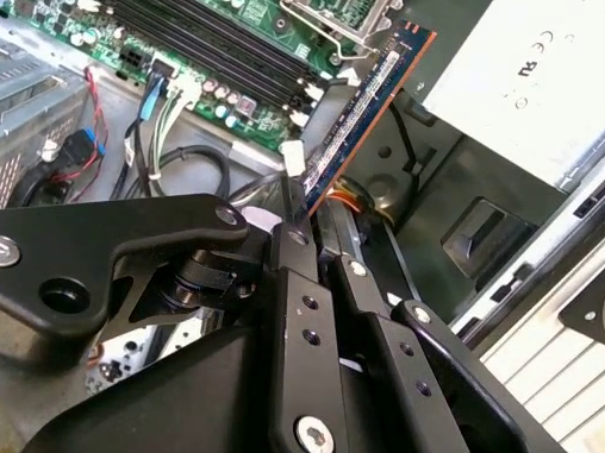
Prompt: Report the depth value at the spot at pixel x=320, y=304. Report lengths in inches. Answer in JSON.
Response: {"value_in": 3.8}

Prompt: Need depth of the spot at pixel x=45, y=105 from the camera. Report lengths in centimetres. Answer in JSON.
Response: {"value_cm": 27.0}

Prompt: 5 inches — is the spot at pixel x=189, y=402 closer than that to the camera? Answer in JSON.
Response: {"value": true}

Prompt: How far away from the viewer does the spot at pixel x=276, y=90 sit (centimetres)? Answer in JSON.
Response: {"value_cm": 32.4}

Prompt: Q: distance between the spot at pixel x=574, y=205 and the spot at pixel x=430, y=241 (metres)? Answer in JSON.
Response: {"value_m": 0.124}

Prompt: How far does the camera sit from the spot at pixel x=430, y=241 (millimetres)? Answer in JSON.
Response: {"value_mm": 331}

